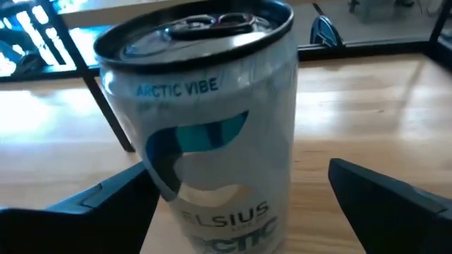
Next target the can at (198, 60): what gripper-frame move gets the fingertips there in millimeters? A rough figure will do. Digits only. Use signs: + is left and up and forward.
18, 51, -38
